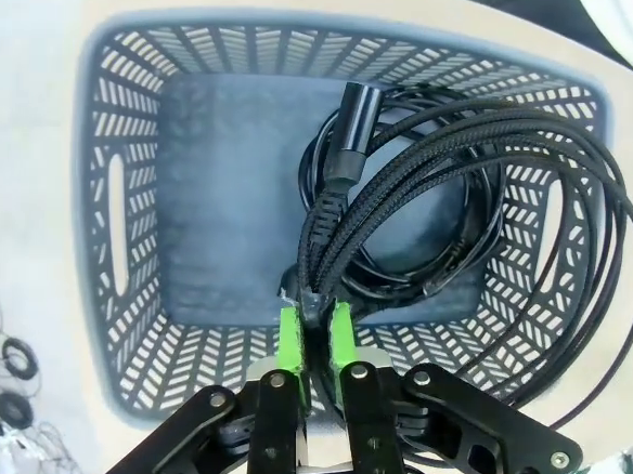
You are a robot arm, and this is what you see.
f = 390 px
the basket at (119, 185) camera distance: 21 cm
lens-to-pixel (542, 400) distance: 41 cm
pixel (323, 323) depth: 14 cm
camera depth of pixel (583, 54): 31 cm
pixel (542, 400) to the basket at (119, 185) straight line: 50 cm
pixel (8, 70) z-depth: 24 cm
distance camera to pixel (20, 51): 24 cm
